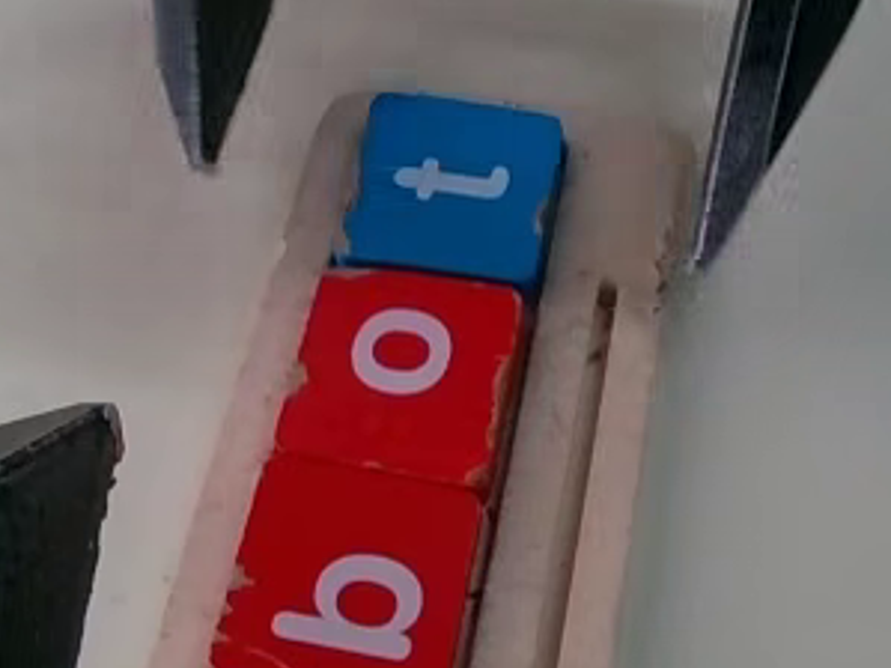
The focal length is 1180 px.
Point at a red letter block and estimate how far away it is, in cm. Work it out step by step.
Location: (406, 356)
Opposite edges: (302, 351), (509, 392)
Size in the image = √((509 − 302)² + (392 − 351)²) = 211 px
True size ≈ 3.1 cm
Depth = focal length × true size ÷ size in the image = 1180 × 3.1 ÷ 211 = 17.3 cm
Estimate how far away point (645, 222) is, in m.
0.19
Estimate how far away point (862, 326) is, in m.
0.18
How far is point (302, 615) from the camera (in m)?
0.15
